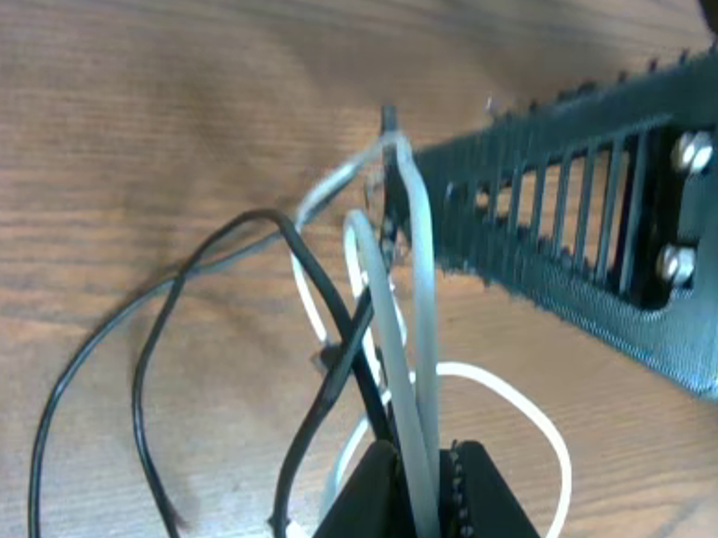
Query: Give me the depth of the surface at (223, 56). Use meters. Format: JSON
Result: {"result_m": 0.394}
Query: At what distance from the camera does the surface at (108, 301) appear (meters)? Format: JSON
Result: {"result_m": 0.351}
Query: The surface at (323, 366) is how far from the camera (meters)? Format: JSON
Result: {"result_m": 0.374}
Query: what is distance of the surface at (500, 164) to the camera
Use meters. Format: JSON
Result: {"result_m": 0.126}
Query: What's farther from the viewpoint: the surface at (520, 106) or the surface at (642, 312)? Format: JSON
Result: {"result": "surface at (520, 106)"}
